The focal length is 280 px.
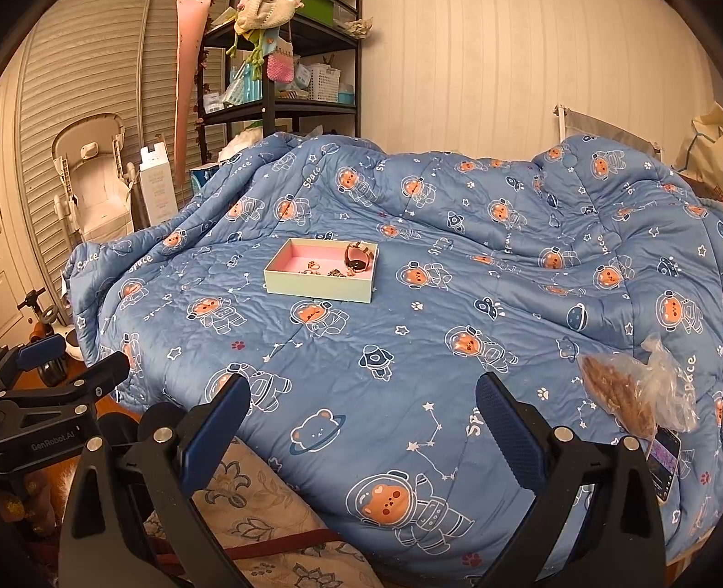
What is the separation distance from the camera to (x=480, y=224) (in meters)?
0.692

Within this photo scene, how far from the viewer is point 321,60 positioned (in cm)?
128.8

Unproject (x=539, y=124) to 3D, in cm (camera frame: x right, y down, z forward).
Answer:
(92.6, -87.5, 104.7)

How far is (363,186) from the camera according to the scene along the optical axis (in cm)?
75.8

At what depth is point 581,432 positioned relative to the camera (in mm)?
247

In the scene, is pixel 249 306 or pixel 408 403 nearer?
pixel 408 403

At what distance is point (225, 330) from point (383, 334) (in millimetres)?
253

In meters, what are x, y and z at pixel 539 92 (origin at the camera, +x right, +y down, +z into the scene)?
(0.915, -1.032, 0.944)

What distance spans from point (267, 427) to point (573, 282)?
2.077 ft

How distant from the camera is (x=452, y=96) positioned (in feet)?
3.906

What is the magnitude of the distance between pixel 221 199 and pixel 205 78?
1.665 metres

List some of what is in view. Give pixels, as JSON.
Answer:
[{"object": "box", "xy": [322, 269]}, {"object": "plastic bag", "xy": [638, 392]}]

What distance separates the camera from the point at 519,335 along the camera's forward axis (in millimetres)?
417

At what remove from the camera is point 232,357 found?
365 mm

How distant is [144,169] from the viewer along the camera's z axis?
657 mm

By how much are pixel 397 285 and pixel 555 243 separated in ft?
1.422

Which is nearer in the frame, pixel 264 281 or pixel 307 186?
pixel 264 281

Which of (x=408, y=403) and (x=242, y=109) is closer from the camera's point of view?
(x=408, y=403)
